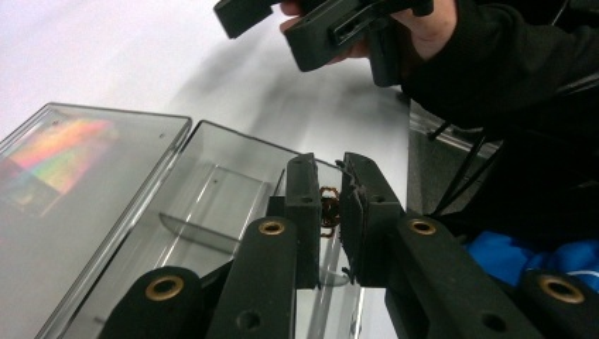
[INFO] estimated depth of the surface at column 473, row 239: 31.5 centimetres
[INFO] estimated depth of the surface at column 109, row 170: 21.3 centimetres
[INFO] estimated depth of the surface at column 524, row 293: 5.8 centimetres
